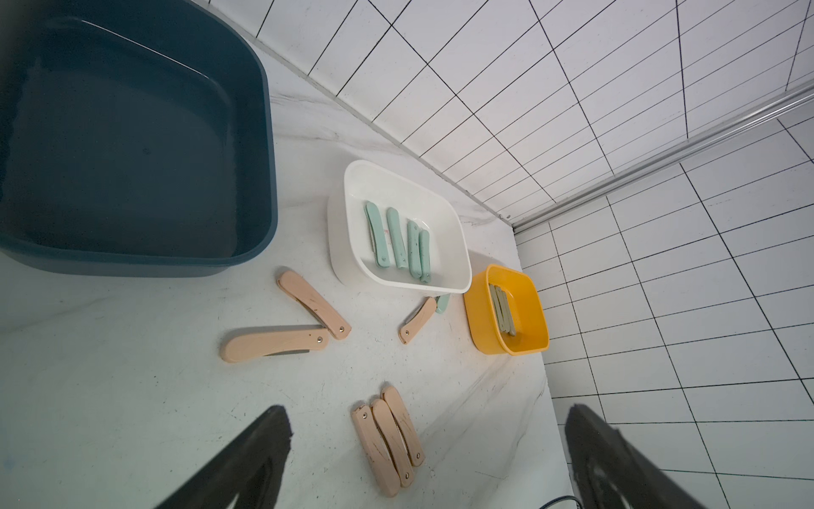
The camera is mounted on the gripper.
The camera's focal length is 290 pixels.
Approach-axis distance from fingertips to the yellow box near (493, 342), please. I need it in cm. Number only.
32.1
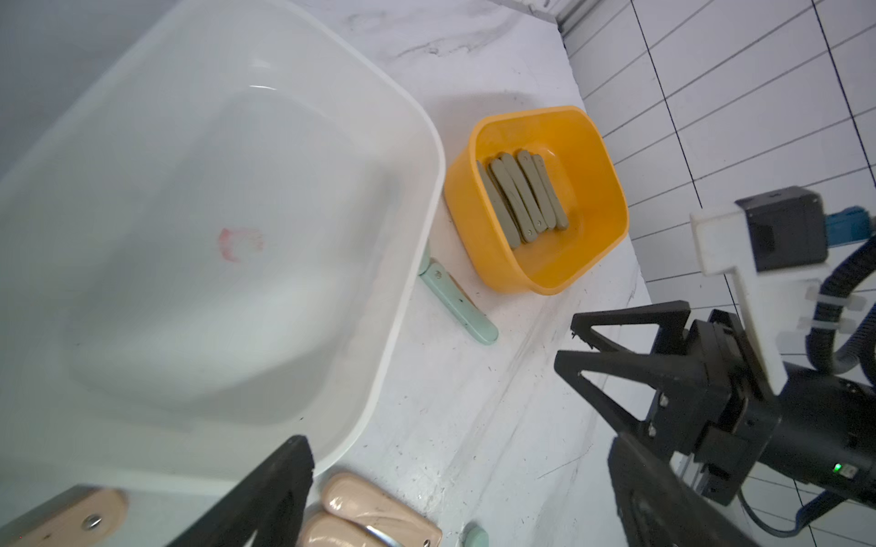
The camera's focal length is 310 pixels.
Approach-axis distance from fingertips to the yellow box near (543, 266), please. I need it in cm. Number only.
27.2
